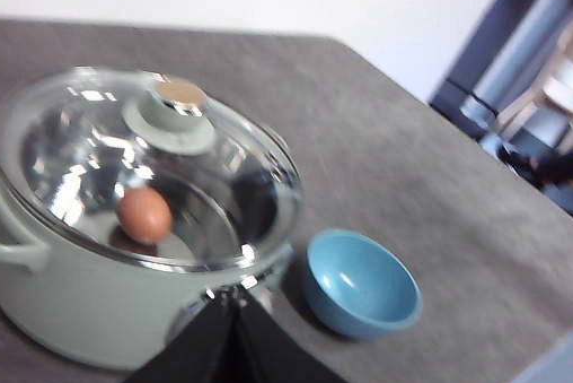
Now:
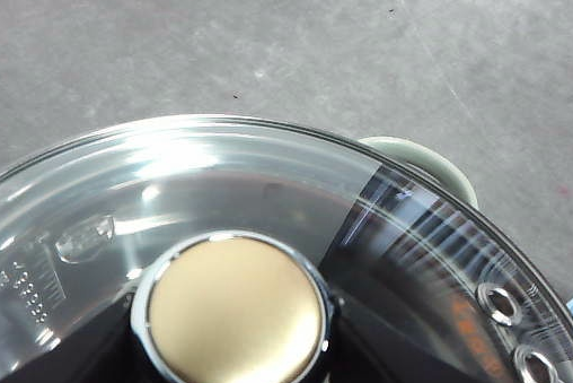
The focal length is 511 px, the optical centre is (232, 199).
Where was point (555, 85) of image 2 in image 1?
[382, 174]
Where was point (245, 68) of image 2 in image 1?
hidden
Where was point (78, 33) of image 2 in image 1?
[106, 62]
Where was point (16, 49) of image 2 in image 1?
[66, 58]
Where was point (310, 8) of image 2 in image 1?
[252, 95]
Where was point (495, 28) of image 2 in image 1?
[359, 139]
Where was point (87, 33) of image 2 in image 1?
[111, 64]
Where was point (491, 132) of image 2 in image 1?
[335, 183]
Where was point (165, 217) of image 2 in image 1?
hidden
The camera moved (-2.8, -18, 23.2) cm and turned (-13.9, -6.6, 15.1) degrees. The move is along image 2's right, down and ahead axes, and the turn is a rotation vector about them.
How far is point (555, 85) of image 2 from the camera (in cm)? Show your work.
In image 1: (382, 174)
Lens distortion: small
With the camera's turn undone = (382, 174) rotated by (13.9, 6.6, -15.1) degrees = (428, -8)
Shift in x = 428 - 555 = -127 px
Pixels from centre = 428 - 232 = 196 px
Depth = (focal length * move right - pixels from centre * move ahead) / shift = (511 * (-2.8) - 196 * 23.2) / (-127) = (-1430.8 - 4547.2) / (-127) = -5978 / (-127) = 47.1 cm
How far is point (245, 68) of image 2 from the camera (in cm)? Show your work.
In image 1: hidden, so can't triangulate
Depth by eye ≈ 46.8 cm
